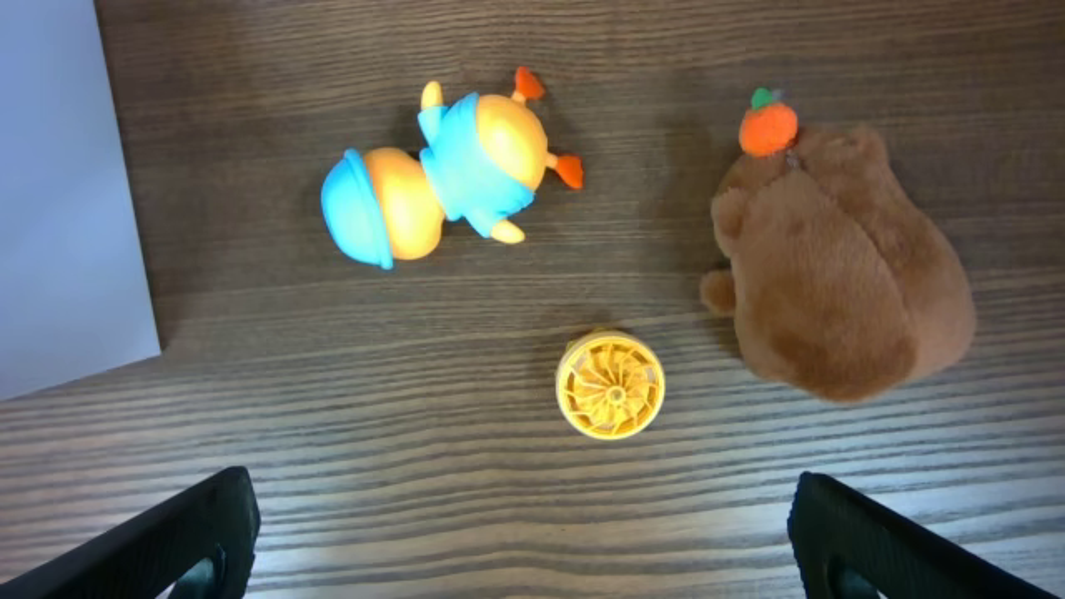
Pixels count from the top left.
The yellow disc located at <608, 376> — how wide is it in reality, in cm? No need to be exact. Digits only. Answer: 5
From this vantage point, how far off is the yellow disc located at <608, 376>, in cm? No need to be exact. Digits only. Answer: 25
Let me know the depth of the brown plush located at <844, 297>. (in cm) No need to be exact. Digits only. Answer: 19
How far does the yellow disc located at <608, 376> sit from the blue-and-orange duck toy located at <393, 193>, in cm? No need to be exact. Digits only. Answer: 13
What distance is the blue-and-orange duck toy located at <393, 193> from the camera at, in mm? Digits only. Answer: 226
